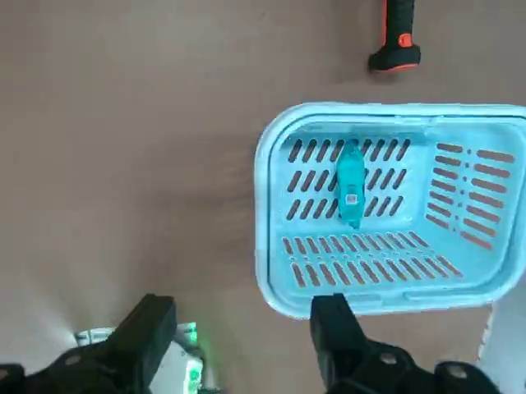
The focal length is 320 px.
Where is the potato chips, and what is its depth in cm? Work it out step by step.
Location: (352, 185)
Edge pixels: (348, 224), (353, 138)
Apparent size = √((353 − 348)² + (224 − 138)²) = 86 px
Physical size ≈ 13.2 cm
Distance from the camera = focal length × physical size / apparent size = 320 × 13.2 / 86 = 49.1 cm
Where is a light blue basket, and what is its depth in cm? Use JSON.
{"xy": [271, 206], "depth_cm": 31.9}
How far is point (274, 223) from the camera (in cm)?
32.6
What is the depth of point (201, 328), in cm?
55.8
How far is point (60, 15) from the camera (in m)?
0.397
